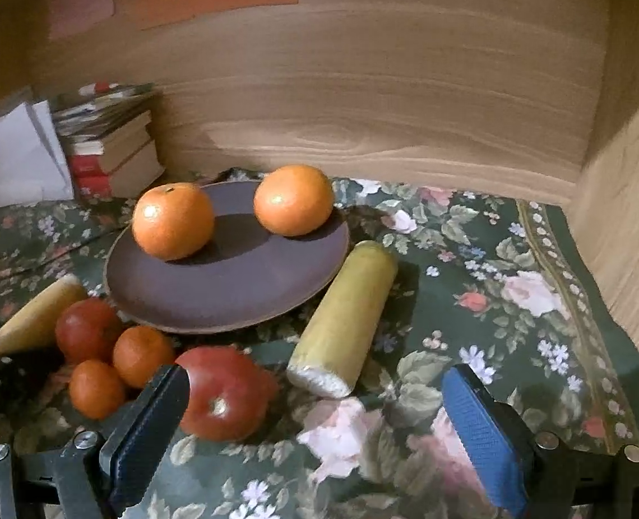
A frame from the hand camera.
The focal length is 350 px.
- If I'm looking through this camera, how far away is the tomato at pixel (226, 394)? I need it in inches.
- 5.4 in
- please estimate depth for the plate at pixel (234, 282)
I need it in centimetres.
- 24.3 cm
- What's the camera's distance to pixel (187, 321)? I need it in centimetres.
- 20.1 cm
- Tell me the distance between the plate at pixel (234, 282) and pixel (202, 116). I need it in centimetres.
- 24.0 cm
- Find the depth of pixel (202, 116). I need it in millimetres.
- 371 mm
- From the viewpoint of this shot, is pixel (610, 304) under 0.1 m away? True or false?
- false
